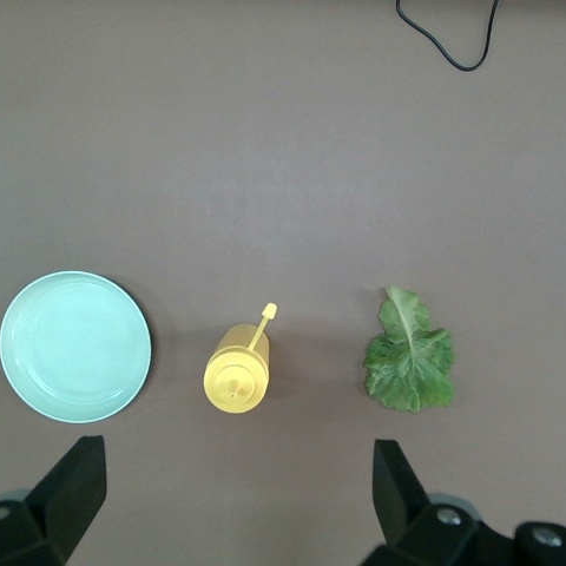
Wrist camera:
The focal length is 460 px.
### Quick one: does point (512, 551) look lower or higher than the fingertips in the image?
In the image, point (512, 551) appears lower than the fingertips.

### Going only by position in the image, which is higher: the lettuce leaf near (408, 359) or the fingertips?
In the image, the lettuce leaf near (408, 359) appears higher than the fingertips.

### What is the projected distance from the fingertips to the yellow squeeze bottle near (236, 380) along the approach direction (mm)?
260 millimeters in the pointing direction.

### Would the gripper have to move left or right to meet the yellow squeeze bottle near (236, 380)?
It's left for the yellow squeeze bottle near (236, 380).

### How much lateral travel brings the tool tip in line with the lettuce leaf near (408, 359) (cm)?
About 18.4 centimeters right.

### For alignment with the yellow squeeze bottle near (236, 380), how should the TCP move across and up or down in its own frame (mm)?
The gripper should go 22 millimeters left and 60 millimeters down.

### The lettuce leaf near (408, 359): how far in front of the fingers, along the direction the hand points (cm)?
Approximately 40.2 centimeters.

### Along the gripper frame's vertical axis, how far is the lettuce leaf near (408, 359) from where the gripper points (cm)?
The TCP, moving up or down in gripper coordinates to center on the lettuce leaf near (408, 359), needs to go 8.1 centimeters down.

